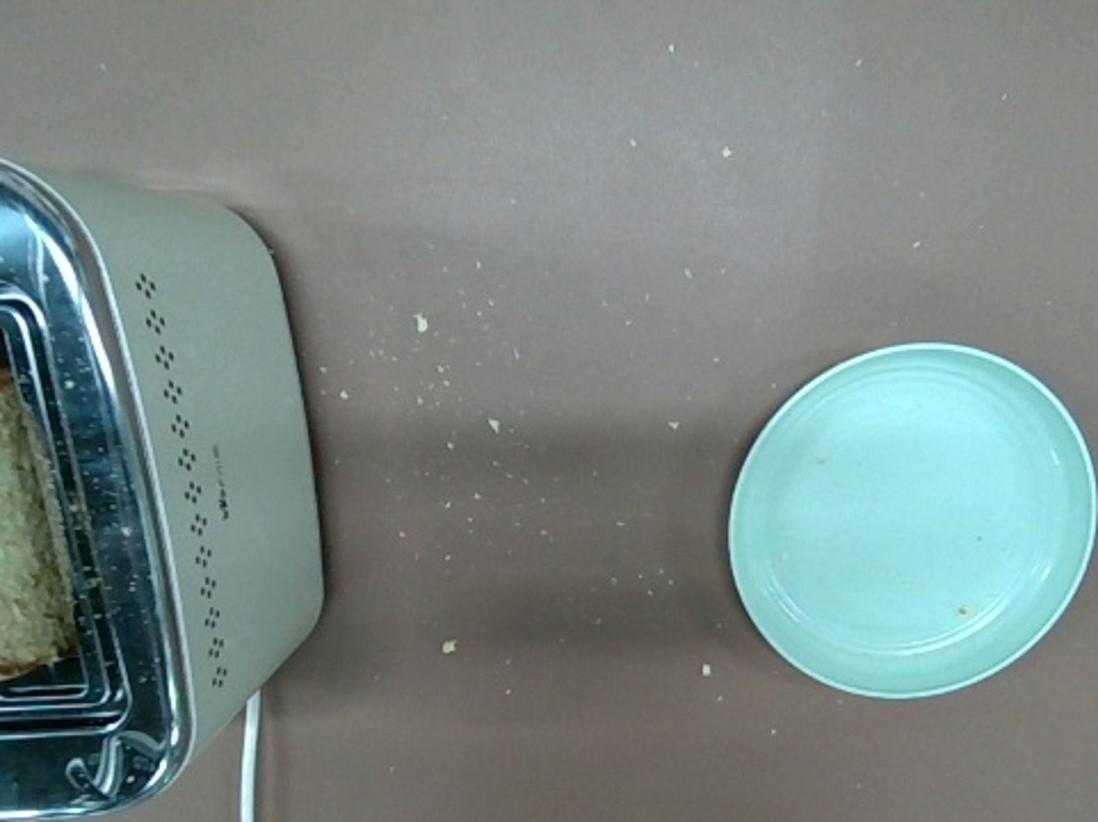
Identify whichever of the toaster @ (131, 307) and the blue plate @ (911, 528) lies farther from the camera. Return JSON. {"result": "blue plate"}
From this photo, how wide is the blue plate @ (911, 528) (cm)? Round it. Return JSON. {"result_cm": 20}
